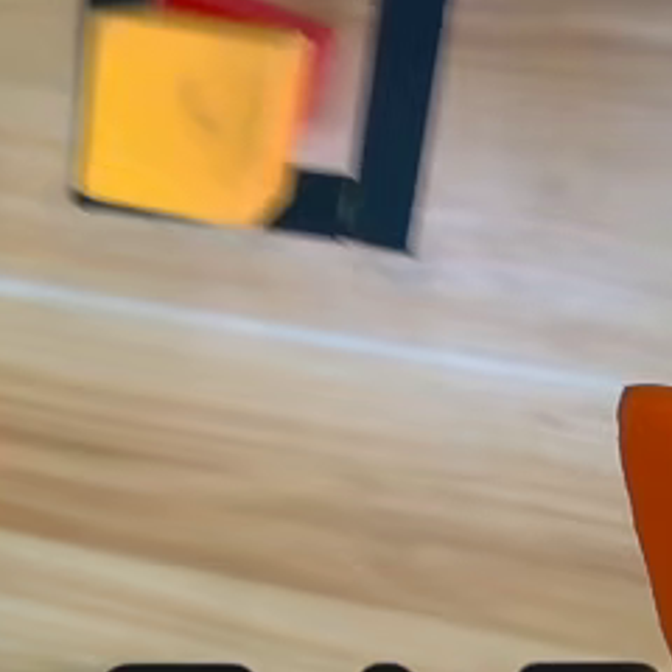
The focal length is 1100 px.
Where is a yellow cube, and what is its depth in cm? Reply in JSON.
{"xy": [191, 96], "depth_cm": 23.0}
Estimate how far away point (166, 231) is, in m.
0.327
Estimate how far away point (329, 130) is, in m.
0.305
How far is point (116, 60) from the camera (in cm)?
23.1
